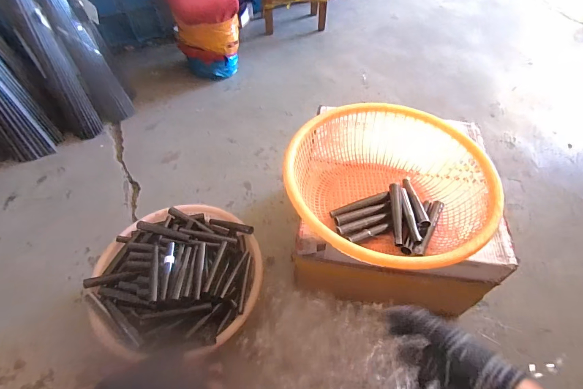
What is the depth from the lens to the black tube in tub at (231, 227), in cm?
87.6
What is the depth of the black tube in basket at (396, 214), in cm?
67.4
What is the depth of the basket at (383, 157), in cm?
67.8
